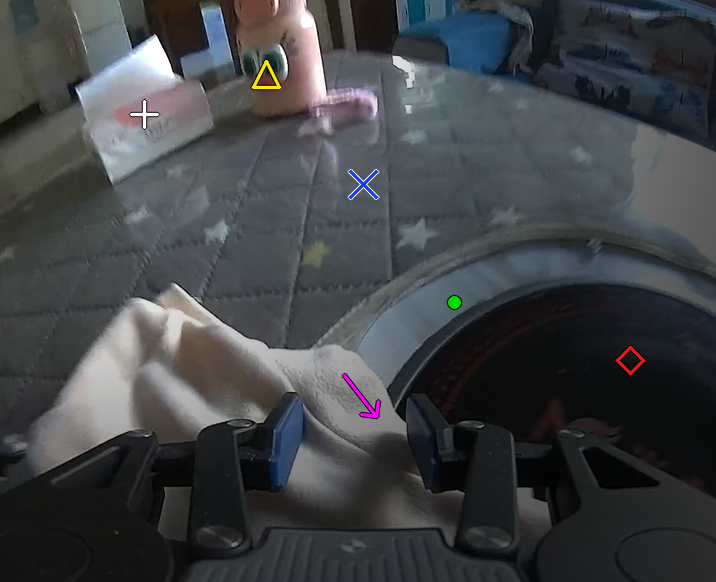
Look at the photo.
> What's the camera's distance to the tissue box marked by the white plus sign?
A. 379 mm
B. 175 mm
A
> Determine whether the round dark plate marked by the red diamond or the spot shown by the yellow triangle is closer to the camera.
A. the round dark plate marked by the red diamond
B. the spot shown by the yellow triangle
A
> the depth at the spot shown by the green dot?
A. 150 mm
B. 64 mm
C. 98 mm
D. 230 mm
D
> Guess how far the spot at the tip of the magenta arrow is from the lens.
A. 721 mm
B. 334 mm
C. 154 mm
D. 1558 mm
C
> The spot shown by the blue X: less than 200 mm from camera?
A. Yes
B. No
B
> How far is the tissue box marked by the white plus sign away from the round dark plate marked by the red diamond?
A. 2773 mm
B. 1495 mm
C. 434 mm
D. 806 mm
C
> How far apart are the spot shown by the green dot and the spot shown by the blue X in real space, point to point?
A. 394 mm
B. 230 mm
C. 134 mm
C
